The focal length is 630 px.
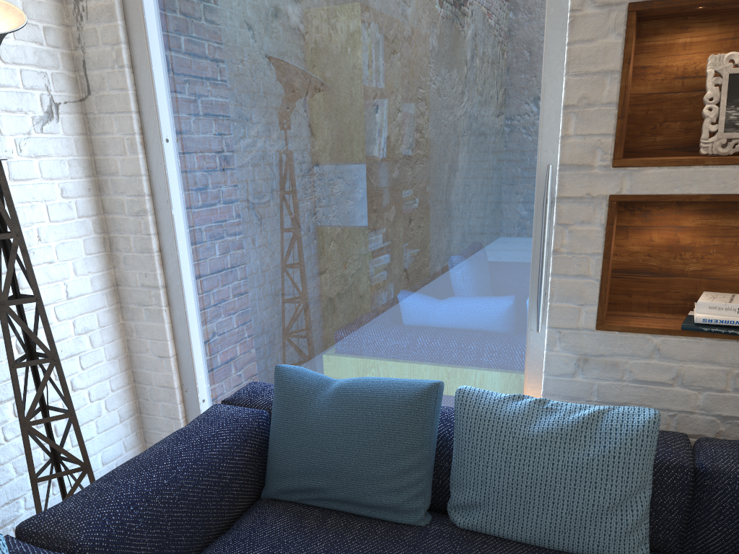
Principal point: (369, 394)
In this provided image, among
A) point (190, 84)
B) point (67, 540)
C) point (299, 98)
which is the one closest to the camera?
point (67, 540)

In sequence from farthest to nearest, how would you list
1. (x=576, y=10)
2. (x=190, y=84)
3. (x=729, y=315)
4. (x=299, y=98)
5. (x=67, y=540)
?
(x=190, y=84), (x=299, y=98), (x=729, y=315), (x=576, y=10), (x=67, y=540)

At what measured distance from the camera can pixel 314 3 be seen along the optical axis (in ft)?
6.74

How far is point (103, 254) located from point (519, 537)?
6.59ft

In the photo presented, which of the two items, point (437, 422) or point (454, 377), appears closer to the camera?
point (437, 422)

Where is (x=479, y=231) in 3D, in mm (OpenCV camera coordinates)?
(368, -543, 2105)

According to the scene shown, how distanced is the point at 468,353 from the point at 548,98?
852mm

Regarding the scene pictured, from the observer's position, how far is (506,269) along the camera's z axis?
211cm

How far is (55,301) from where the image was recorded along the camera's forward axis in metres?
2.41

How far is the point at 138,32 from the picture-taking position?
226cm

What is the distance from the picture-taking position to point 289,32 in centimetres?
212

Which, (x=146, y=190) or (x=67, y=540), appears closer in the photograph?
(x=67, y=540)

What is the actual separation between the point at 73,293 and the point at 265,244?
0.78m

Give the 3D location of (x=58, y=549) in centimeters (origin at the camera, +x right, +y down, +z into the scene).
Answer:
(-68, 34, 137)

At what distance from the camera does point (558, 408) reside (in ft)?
5.30

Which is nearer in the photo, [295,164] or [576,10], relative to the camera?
[576,10]

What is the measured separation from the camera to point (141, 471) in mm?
1615

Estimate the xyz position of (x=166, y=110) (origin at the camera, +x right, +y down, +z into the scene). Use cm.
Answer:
(-77, -108, 239)

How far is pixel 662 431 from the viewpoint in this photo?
68.7 inches

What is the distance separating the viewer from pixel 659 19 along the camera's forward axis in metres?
1.63

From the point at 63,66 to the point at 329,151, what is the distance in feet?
3.48

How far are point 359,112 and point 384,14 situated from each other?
0.29 meters

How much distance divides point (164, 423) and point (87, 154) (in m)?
1.15
